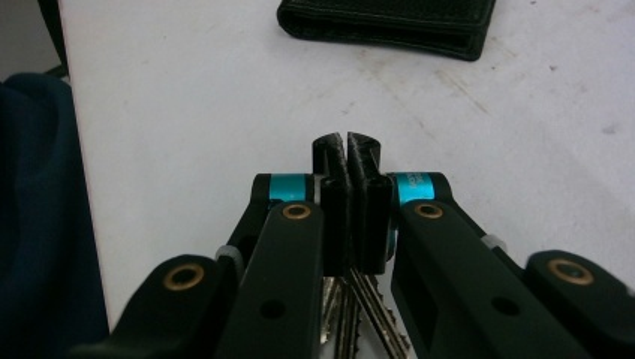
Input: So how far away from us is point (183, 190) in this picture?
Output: Estimated at 14.2 cm.
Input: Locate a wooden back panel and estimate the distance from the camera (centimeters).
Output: I don't see any wooden back panel in this image.
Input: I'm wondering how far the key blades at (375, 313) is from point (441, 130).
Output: Around 7.5 cm.
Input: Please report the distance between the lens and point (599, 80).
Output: It's 12.1 cm away.
